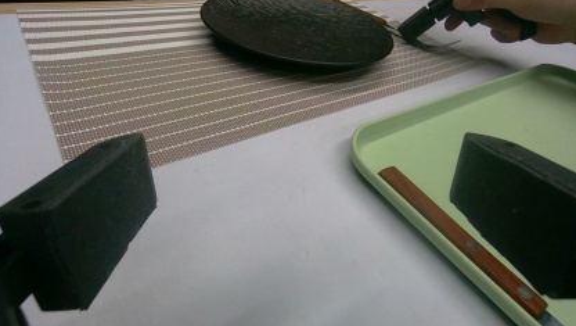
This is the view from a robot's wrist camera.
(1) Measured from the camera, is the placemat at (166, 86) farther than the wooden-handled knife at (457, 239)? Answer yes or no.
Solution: Yes
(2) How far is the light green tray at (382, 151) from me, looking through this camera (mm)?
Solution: The depth is 215 mm.
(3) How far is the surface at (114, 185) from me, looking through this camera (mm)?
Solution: 68 mm or so.
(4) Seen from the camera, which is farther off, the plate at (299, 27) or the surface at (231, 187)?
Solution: The plate at (299, 27) is deeper.
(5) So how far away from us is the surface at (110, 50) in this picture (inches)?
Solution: Close to 10.5 in.
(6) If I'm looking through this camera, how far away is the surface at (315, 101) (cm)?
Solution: It's 25.6 cm away.
